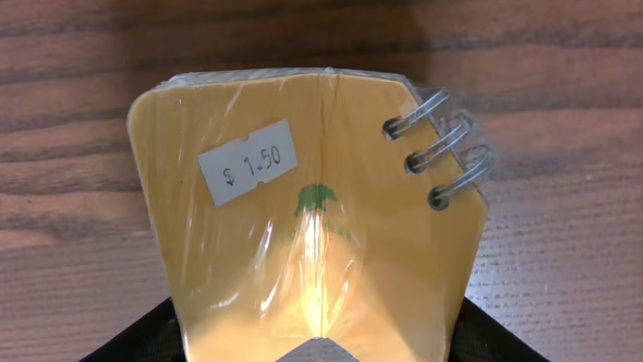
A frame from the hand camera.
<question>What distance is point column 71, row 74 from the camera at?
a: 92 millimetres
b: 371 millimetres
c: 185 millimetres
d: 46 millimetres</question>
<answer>a: 92 millimetres</answer>
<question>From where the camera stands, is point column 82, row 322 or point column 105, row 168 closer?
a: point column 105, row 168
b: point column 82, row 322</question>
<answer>a: point column 105, row 168</answer>
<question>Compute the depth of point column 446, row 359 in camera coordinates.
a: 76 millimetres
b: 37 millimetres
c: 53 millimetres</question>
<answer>a: 76 millimetres</answer>
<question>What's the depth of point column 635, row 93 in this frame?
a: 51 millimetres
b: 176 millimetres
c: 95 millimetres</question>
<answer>c: 95 millimetres</answer>
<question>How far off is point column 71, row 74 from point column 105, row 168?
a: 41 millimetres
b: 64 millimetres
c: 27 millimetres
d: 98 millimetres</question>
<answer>c: 27 millimetres</answer>
